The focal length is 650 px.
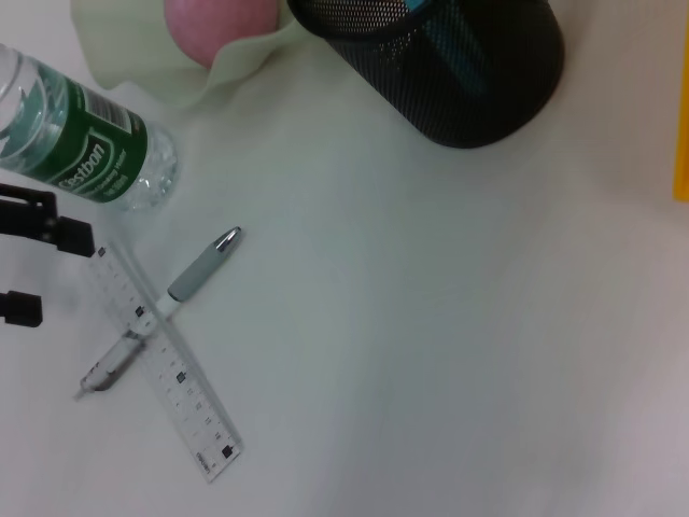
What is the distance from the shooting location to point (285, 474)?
0.32m

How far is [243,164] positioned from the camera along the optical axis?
37.9 cm

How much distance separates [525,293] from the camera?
10.89 inches

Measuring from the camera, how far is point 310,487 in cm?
30.7

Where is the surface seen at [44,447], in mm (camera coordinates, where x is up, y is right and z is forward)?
(-116, -190, 407)

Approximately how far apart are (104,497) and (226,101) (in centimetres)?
24.0

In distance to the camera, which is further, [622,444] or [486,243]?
[486,243]

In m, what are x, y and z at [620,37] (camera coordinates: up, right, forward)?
(0.096, 0.115, 0.283)

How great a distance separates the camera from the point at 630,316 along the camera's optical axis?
10.00 inches

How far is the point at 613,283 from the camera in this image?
0.26 meters

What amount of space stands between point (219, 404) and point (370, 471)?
3.79 inches

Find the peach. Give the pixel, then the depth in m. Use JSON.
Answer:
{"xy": [221, 28], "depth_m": 0.351}

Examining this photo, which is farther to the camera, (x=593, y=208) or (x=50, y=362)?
(x=50, y=362)

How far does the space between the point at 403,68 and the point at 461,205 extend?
3.15 inches

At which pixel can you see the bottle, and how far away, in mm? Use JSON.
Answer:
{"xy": [80, 150], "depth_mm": 349}

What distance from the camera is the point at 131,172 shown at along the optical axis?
0.38 metres

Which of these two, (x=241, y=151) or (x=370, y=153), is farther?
(x=241, y=151)

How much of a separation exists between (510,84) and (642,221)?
7.6 cm

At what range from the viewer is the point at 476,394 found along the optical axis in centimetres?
27.7
